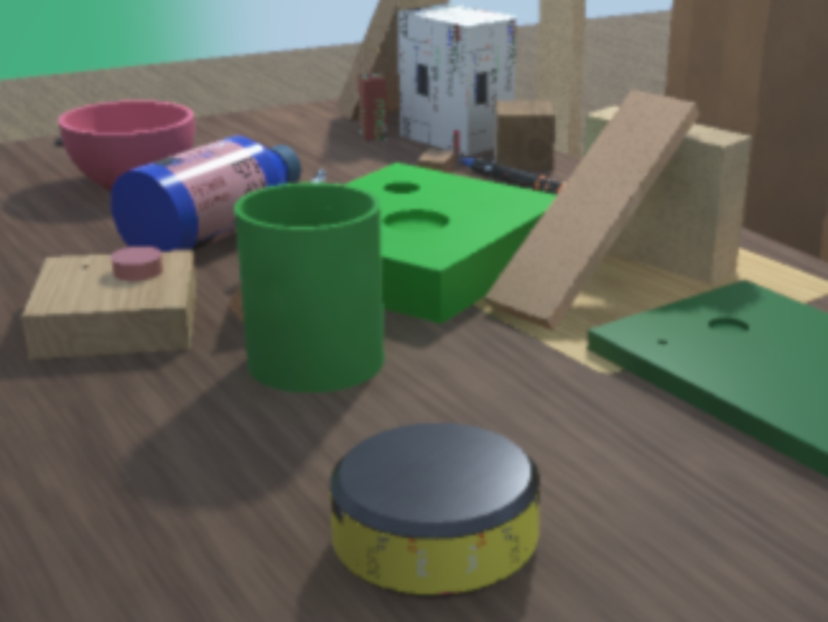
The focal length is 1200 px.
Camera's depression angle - 24°
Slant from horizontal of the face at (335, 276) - 90°
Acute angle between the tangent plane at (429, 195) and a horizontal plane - 2°
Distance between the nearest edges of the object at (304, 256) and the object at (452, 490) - 4 in
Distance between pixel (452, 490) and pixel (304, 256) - 7 in
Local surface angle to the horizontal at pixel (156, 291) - 1°
